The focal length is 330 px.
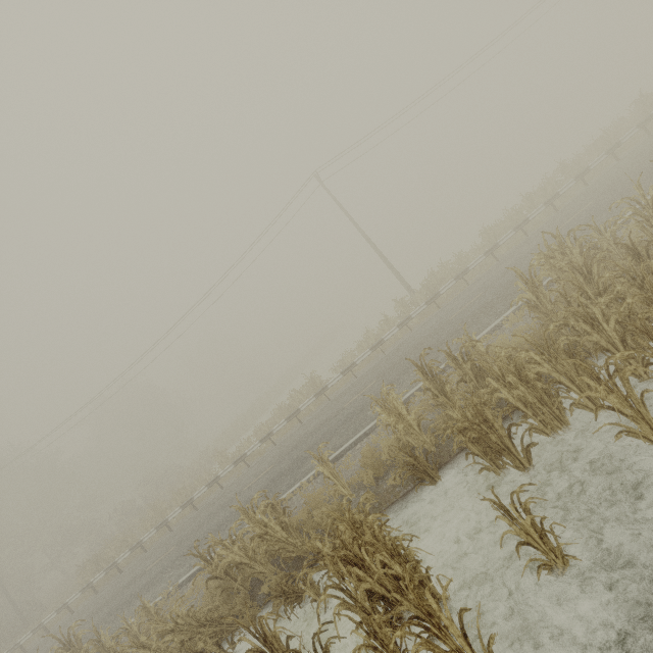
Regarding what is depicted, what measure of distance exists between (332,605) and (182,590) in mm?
7324

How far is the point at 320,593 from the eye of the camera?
240 inches

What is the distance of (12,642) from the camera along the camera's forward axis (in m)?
24.3

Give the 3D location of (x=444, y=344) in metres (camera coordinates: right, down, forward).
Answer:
(4.26, 0.65, 11.80)

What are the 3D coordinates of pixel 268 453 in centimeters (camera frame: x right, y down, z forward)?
(-309, 681, 1752)

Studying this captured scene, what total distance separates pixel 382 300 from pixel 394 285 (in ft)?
47.6

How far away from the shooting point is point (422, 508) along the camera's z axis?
6.54 meters

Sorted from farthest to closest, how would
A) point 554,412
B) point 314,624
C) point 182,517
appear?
point 182,517 → point 314,624 → point 554,412

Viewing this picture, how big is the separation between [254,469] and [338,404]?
18.3 ft

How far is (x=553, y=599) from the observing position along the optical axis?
380cm

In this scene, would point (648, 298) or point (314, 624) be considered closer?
point (648, 298)

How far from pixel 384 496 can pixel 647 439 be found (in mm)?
4717

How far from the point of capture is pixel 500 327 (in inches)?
395

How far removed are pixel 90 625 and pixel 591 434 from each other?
19.8 meters

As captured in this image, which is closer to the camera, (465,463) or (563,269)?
(465,463)

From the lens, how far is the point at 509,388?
5.88 metres

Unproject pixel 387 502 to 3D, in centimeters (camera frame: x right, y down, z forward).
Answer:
(131, 379, 703)

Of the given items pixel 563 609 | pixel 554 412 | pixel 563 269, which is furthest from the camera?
pixel 563 269

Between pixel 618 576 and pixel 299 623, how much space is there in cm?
581

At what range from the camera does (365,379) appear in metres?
15.8

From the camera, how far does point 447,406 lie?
707 cm

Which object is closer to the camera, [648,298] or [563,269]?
[648,298]
